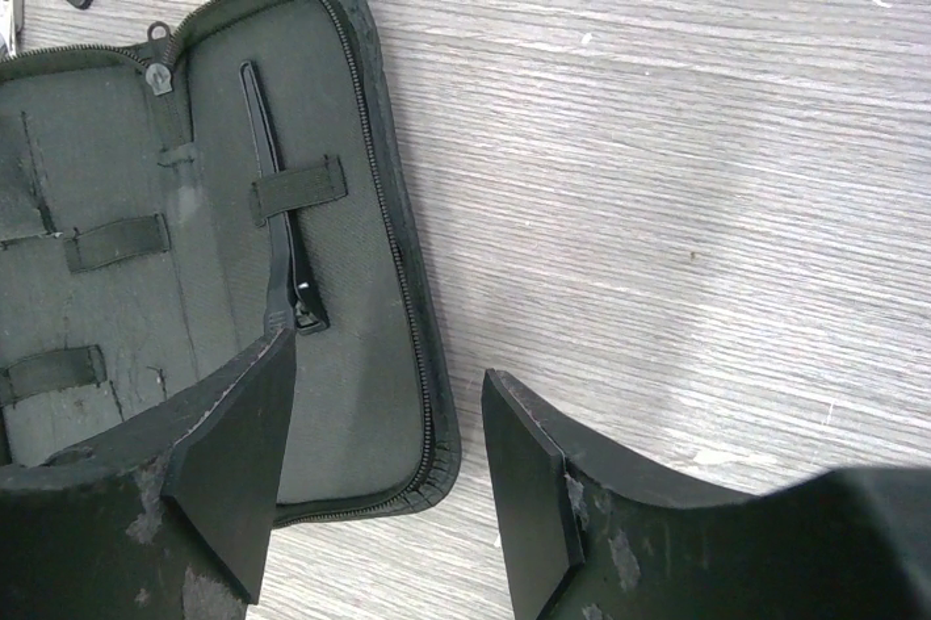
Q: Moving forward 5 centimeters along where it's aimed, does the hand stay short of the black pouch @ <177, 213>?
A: Yes
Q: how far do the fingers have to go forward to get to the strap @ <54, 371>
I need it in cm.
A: 4.8
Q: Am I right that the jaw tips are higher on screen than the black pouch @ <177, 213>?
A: No
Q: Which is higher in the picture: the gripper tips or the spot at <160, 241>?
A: The spot at <160, 241>
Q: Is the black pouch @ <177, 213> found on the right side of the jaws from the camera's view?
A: No
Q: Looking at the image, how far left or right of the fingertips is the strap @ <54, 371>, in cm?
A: left: 13.6
